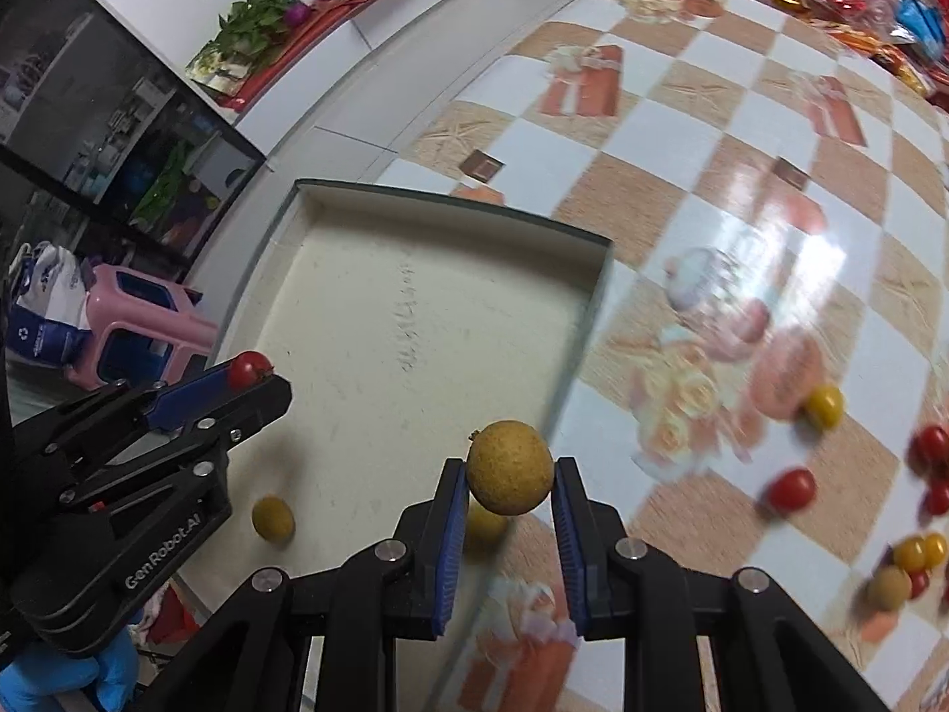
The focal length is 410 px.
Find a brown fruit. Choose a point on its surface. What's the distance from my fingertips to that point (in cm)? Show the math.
Where the fingertips would meet: pixel (511, 482), depth ~ 12.9 cm
Brown fruit: pixel (508, 462), depth ~ 10.7 cm
Ahead = object depth - fingertip depth = 10.7 - 12.9 = -2.2 cm
Right of the fingertips ~ -0.1 cm
Down from the fingertips ~ -1.2 cm
Straight-line distance = sqrt(ahead**2 + right**2 + down**2) = sqrt((-2.2)**2 + (-0.1)**2 + (-1.2)**2) = 2.5 cm
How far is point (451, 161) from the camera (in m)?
0.248
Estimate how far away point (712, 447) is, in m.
0.178
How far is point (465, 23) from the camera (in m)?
1.155
